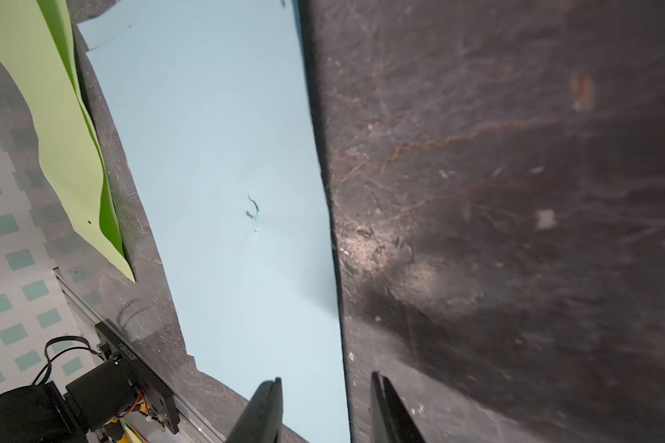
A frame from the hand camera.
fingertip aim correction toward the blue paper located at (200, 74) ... left by 5.0 cm / up by 9.4 cm
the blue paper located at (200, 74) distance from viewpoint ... 11.5 cm
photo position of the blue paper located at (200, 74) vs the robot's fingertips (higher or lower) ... higher
